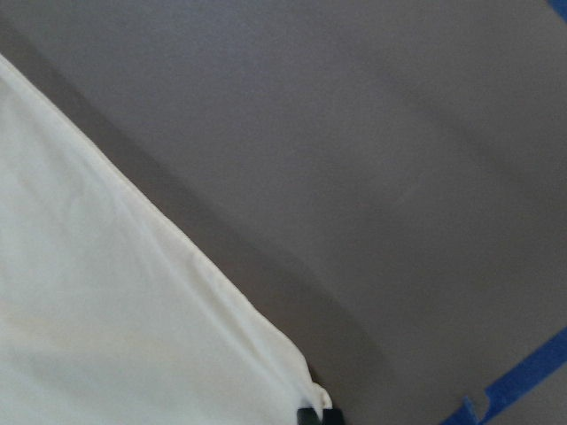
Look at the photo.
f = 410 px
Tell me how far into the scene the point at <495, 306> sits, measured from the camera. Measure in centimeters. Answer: approx. 15.6 cm
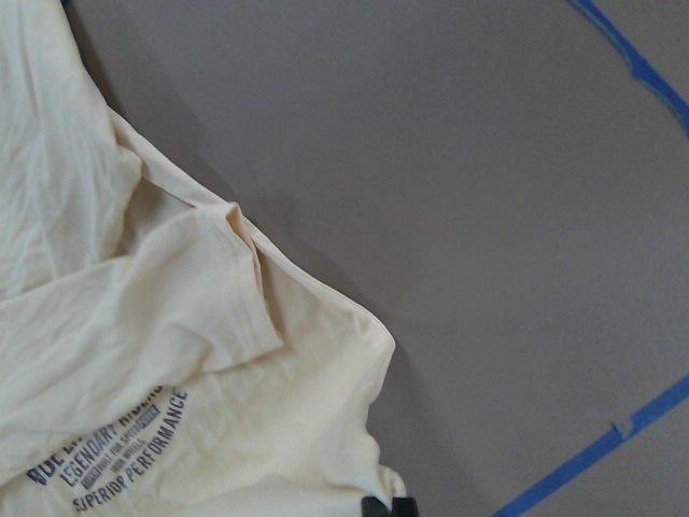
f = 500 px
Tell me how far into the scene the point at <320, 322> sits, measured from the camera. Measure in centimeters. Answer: approx. 29.0 cm
